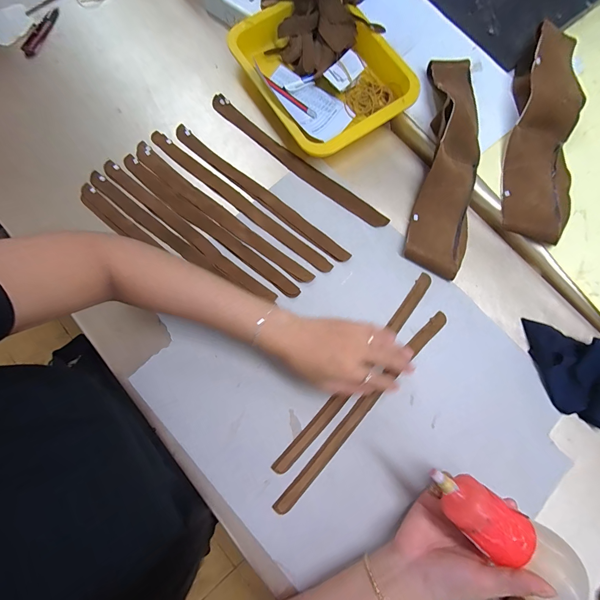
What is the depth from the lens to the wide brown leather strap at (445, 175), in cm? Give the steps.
Opposite edges: (463, 59), (434, 274)
Physical span across the view ~ 31.0 cm
Apparent span = sqrt((463 - 434)**2 + (274 - 59)**2) = 217 px
Focal length ~ 300 px
Depth = focal length * physical span / apparent span = 300 * 31.0 / 217 = 42.9 cm
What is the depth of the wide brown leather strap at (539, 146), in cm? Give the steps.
Opposite edges: (556, 26), (530, 239)
Physical span across the view ~ 31.0 cm
Apparent span = sqrt((556 - 530)**2 + (239 - 26)**2) = 215 px
Depth = focal length * physical span / apparent span = 300 * 31.0 / 215 = 43.3 cm
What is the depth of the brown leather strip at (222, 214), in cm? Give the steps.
Opposite edges: (137, 151), (304, 281)
Physical span across the view ~ 30.4 cm
Apparent span = sqrt((304 - 137)**2 + (281 - 151)**2) = 212 px
Depth = focal length * physical span / apparent span = 300 * 30.4 / 212 = 43.0 cm
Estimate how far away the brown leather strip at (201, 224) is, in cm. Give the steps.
Opposite edges: (124, 161), (300, 293)
Physical span across the view ~ 31.1 cm
Apparent span = sqrt((300 - 124)**2 + (293 - 161)**2) = 220 px
Depth = focal length * physical span / apparent span = 300 * 31.1 / 220 = 42.4 cm
